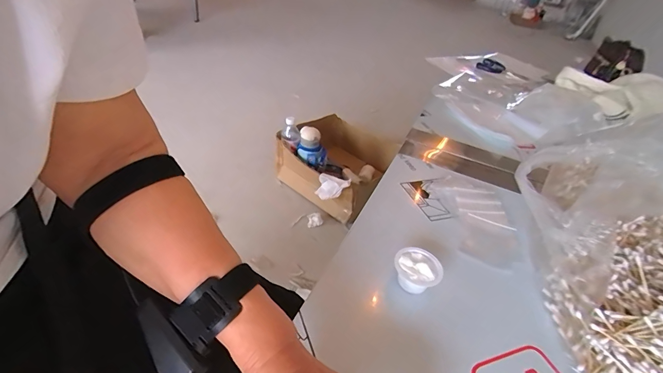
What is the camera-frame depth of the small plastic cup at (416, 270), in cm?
40.6
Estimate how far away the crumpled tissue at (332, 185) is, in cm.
111.9
